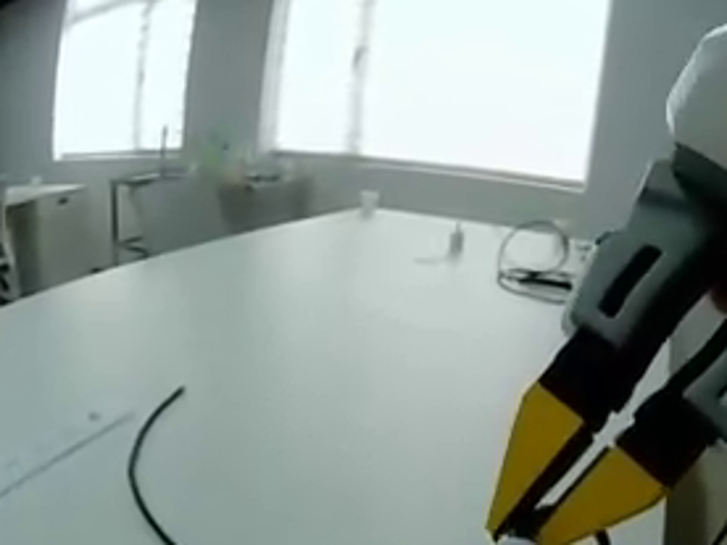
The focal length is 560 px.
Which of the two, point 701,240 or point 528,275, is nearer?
point 701,240

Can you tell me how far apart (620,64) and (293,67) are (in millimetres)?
1751

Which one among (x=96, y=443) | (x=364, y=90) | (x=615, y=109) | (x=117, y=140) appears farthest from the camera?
(x=117, y=140)

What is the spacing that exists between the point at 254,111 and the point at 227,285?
89.21 inches

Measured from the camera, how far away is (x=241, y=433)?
571 mm

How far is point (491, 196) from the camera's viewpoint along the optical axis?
247.7 cm

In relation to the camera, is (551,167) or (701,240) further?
(551,167)

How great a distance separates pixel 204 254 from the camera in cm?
140.5

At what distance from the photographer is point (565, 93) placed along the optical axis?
2.258m

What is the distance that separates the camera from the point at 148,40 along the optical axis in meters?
3.647

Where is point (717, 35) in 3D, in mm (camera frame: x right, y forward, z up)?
(80, 108, 63)

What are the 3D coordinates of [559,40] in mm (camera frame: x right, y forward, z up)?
(799, 2226, 1065)

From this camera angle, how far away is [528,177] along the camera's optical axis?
2.396m

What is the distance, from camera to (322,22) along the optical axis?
286.5cm

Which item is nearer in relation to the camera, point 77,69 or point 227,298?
point 227,298

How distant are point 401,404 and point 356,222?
1322 millimetres

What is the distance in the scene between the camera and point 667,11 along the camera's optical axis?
6.261 ft

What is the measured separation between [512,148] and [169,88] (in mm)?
2441

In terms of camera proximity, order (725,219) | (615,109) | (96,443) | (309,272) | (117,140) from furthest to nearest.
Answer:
1. (117,140)
2. (615,109)
3. (309,272)
4. (96,443)
5. (725,219)

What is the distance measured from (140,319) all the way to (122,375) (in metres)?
0.230

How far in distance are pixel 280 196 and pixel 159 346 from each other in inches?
87.26

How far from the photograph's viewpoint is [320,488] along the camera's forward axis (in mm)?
481

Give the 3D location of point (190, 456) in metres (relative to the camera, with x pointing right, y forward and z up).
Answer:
(-0.183, 0.526, -0.176)
